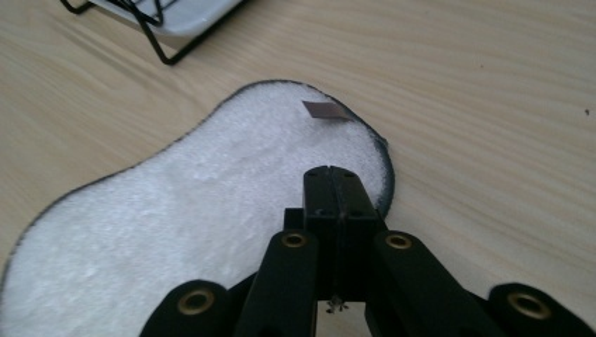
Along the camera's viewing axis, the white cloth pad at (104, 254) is 5.3 inches out.
